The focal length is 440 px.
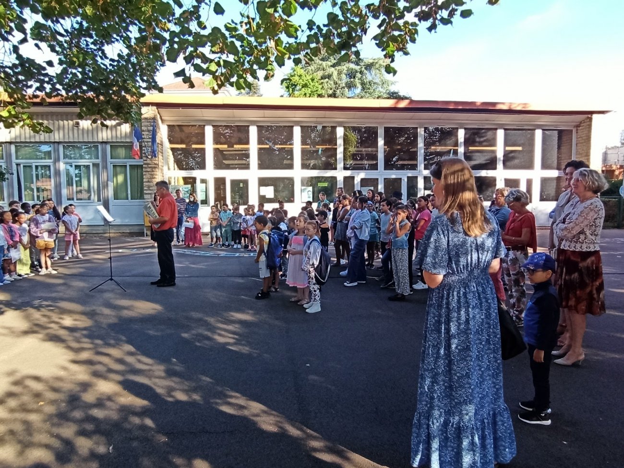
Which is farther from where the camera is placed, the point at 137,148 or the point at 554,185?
the point at 554,185

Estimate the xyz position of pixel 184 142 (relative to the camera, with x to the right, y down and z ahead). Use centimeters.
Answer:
(-542, -388, 1845)

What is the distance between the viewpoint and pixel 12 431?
3346mm

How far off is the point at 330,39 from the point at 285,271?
5.67 meters

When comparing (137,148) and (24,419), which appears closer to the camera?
(24,419)

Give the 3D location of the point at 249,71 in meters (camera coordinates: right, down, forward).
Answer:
(-0.78, -2.04, 5.48)

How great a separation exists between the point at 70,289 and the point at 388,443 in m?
7.18

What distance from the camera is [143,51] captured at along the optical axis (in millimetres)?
6137

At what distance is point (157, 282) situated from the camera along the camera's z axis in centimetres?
856

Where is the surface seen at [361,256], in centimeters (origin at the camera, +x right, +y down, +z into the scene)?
(100, 46, 881)

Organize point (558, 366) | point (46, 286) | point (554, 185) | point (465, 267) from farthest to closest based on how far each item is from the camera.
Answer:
point (554, 185)
point (46, 286)
point (558, 366)
point (465, 267)

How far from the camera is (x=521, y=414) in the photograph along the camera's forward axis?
11.5ft

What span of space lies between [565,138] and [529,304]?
1990cm

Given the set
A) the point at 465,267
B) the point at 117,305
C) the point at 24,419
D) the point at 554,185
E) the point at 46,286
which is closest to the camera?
the point at 465,267

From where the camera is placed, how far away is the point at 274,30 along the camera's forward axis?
15.7 feet

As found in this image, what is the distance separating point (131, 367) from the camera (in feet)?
15.0

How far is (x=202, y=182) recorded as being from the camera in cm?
1845

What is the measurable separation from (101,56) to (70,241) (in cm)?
732

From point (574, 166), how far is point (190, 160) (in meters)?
16.1

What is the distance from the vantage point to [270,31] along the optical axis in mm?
4758

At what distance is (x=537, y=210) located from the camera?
19.9 metres

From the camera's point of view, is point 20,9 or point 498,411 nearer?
point 498,411

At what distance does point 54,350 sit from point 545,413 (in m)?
5.15
